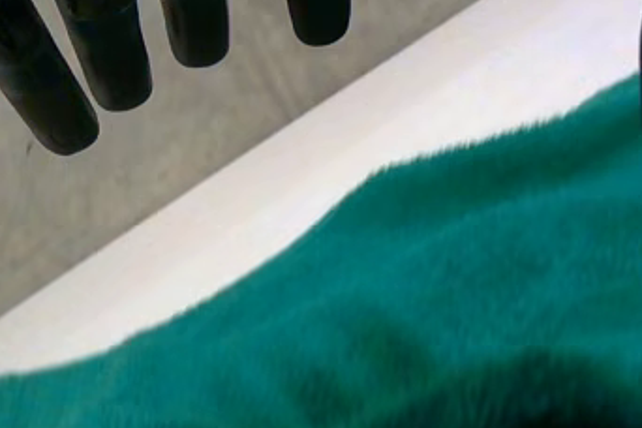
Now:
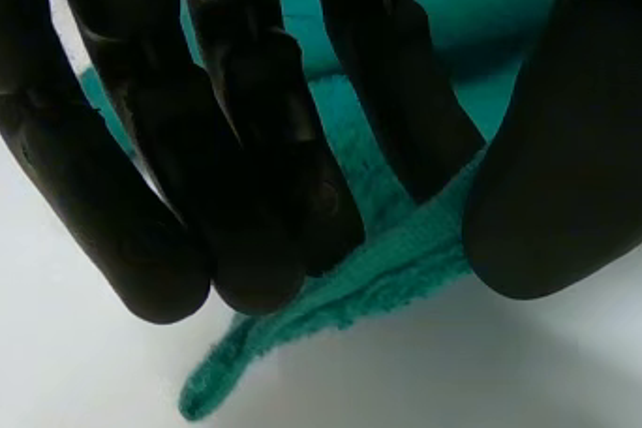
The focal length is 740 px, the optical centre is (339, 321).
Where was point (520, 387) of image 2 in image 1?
out of view
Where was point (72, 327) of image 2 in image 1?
out of view
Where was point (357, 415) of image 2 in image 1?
out of view
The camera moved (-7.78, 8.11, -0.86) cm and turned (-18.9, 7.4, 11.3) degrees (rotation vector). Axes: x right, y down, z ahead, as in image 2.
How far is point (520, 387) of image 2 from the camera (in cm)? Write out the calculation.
Same point in image 1: out of view, so can't triangulate
Depth by eye ≈ 17.1 cm
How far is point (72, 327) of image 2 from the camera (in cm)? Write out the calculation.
Same point in image 1: out of view, so can't triangulate
Depth by eye ≈ 28.6 cm
